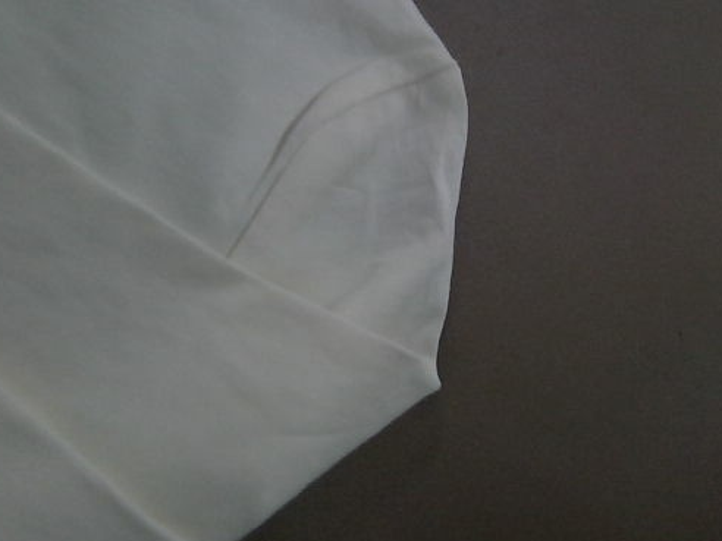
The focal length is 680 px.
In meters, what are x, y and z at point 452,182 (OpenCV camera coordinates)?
(0.031, -0.030, 0.228)

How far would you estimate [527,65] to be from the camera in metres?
0.248

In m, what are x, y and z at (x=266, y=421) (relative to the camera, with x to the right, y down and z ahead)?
(-0.026, 0.042, 0.194)

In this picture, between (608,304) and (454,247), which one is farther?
(608,304)

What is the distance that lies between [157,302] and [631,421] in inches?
7.22

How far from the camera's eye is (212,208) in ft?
0.624

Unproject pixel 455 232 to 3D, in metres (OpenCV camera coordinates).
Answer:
(0.032, -0.013, 0.228)

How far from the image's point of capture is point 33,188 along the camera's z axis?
0.558 feet

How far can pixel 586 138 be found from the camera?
259 mm

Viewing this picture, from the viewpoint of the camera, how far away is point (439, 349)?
0.222 meters

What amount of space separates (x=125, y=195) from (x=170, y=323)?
0.035m

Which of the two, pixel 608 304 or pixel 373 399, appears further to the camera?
pixel 608 304

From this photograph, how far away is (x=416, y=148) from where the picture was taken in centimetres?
22.2

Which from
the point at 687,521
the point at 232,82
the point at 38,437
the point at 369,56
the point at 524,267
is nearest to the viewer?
the point at 38,437

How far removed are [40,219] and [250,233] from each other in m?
0.053

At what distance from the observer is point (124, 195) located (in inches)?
7.04

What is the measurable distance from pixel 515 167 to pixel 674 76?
10.4 cm

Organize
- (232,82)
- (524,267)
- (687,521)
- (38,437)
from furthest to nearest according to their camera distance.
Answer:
(687,521)
(524,267)
(232,82)
(38,437)

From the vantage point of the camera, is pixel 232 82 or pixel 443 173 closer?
pixel 232 82

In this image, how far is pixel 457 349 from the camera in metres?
0.225

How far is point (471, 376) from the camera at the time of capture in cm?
22.7

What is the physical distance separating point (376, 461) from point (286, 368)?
0.135 ft

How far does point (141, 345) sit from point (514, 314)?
0.409 feet
